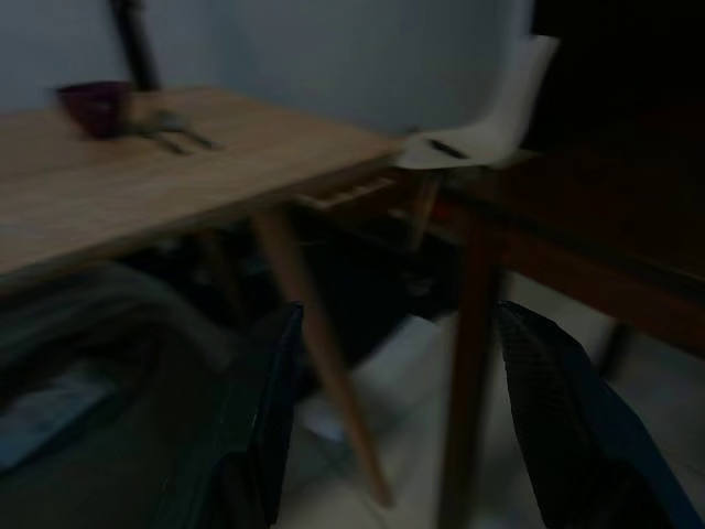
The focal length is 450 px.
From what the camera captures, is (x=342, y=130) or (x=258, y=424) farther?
(x=342, y=130)

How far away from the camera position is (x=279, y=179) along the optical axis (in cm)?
44.4

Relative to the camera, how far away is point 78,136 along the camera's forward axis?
25.56 inches

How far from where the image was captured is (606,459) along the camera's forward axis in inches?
2.60

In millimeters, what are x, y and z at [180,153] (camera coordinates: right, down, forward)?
(-206, -125, 535)

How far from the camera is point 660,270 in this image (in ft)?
1.001

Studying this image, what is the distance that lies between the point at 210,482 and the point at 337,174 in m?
0.429

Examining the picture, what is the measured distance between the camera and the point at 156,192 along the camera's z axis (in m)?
0.431

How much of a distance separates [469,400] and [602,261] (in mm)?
296

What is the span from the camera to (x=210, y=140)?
0.580 metres

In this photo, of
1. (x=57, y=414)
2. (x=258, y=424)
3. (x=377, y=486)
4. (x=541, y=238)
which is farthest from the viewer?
(x=377, y=486)

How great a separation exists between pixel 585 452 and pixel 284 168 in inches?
17.15

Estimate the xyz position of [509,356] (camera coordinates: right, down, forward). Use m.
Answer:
(0.037, 0.023, 0.103)

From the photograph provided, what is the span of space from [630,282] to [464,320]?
0.656 ft

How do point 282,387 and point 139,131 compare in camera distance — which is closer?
point 282,387

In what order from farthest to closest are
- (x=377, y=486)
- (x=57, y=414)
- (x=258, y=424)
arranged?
(x=377, y=486) > (x=57, y=414) > (x=258, y=424)

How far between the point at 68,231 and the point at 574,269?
41.5cm

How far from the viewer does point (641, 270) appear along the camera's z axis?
0.315 metres

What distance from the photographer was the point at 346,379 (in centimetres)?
72.0

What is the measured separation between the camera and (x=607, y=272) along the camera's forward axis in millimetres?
338

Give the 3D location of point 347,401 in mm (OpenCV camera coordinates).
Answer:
(-6, 232, 721)

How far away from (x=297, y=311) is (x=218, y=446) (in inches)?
1.64
